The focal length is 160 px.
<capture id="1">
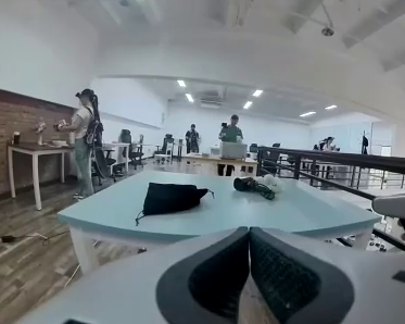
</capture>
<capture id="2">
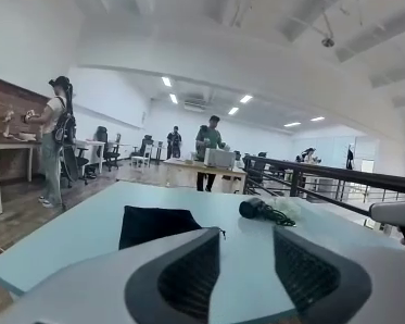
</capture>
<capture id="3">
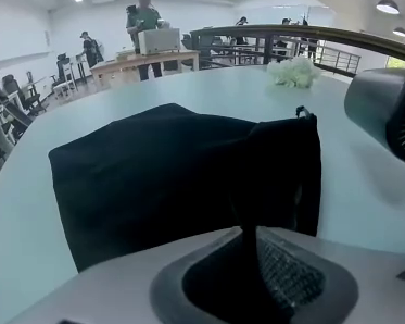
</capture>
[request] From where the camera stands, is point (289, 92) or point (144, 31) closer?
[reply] point (289, 92)
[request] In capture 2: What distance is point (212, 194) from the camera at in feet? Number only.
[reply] 3.2
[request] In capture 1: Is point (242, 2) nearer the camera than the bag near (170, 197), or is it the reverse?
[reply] bag near (170, 197)
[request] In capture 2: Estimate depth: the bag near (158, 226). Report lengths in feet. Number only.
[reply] 1.5
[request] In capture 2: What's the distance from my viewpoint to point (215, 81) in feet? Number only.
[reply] 8.5
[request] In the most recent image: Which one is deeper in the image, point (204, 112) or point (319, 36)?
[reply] point (319, 36)
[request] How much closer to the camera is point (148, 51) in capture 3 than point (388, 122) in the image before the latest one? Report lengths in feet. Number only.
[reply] 4.2
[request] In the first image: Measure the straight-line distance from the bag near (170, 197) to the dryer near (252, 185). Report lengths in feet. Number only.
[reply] 1.4
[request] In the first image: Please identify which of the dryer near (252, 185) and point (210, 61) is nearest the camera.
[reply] dryer near (252, 185)
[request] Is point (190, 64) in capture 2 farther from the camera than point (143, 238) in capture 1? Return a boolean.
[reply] True
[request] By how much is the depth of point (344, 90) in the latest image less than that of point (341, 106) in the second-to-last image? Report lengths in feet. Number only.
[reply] 7.7
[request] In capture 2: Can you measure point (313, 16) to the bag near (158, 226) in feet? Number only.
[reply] 11.2
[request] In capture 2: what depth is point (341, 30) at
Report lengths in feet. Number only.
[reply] 5.9
